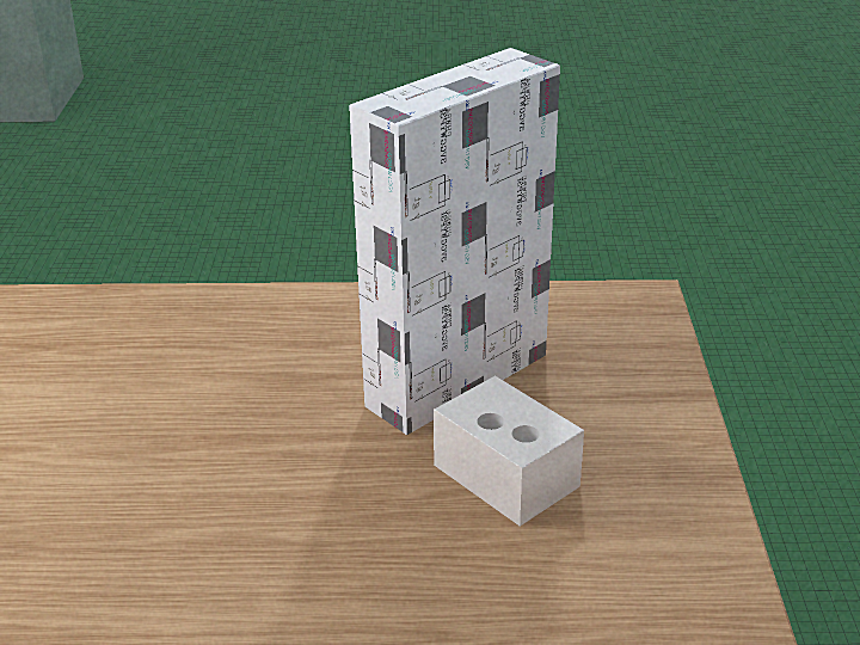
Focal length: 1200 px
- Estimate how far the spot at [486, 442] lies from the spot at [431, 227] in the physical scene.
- 5.9 inches
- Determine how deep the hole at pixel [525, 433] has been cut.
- 0.4 inches
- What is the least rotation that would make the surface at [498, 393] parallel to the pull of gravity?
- 90 degrees
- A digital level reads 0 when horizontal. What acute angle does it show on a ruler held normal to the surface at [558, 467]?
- 0 degrees
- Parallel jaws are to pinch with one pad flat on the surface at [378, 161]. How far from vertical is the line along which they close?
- 90 degrees
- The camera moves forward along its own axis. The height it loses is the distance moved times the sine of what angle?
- 33 degrees
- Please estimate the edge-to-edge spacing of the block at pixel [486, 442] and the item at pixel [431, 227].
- 1.5 inches
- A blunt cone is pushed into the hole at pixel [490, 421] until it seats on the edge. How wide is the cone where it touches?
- 0.7 inches
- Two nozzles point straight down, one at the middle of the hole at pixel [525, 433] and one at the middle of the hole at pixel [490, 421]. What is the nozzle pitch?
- 1.1 inches
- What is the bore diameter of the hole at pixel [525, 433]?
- 0.7 inches
